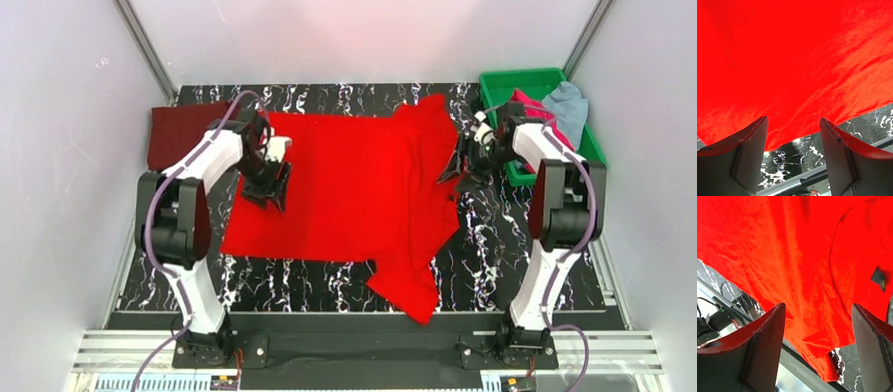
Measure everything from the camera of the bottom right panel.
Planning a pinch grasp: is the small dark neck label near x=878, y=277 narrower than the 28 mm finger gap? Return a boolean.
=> true
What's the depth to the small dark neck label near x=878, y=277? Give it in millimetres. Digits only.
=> 171
